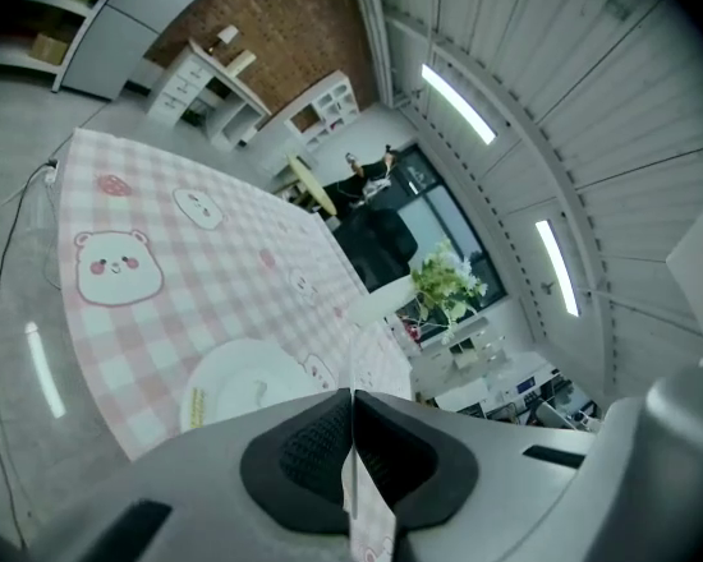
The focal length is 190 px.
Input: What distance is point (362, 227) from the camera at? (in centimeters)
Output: 110.7 centimeters
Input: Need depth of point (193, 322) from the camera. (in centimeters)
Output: 14.7 centimeters
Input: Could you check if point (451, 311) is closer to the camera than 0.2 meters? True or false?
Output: false
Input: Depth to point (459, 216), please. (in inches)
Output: 134.7 inches
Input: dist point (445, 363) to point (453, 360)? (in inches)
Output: 5.6 inches
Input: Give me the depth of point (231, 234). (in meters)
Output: 0.264 meters
